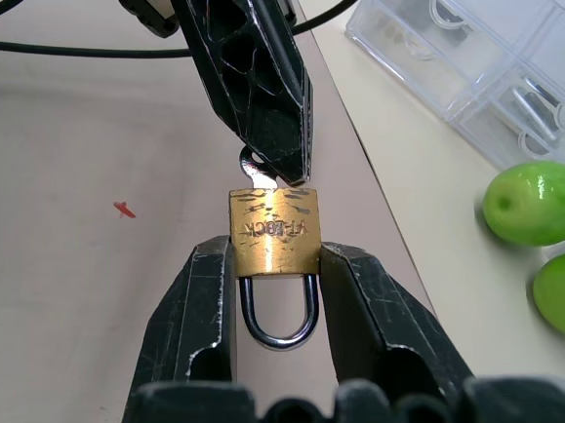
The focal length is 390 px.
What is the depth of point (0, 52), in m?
0.257
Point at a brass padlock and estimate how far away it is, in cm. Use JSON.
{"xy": [272, 231], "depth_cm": 10.9}
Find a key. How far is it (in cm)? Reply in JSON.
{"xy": [255, 175], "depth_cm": 11.8}
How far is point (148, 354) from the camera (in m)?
0.064
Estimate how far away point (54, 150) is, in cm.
24.5
